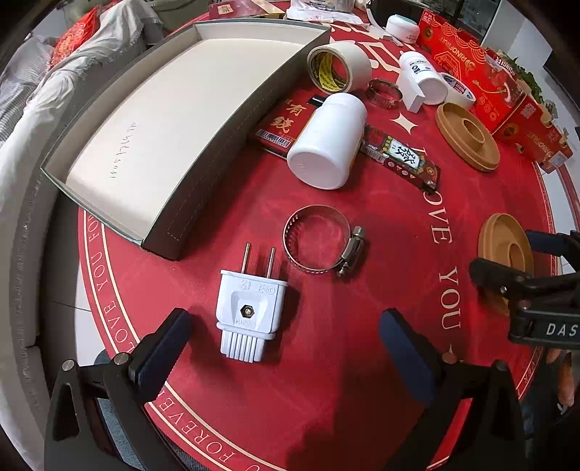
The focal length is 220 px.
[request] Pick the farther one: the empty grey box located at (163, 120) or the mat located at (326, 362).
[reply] the empty grey box
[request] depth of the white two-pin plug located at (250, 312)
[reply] approx. 9.2 cm
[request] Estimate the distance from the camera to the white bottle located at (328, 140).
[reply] approx. 9.9 cm
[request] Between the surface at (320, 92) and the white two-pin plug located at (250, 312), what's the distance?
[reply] approx. 16.1 cm
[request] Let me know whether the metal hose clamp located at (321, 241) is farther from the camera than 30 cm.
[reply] no
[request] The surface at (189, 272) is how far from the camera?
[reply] approx. 10.8 cm
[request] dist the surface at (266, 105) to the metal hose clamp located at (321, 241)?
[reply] approx. 9.8 cm
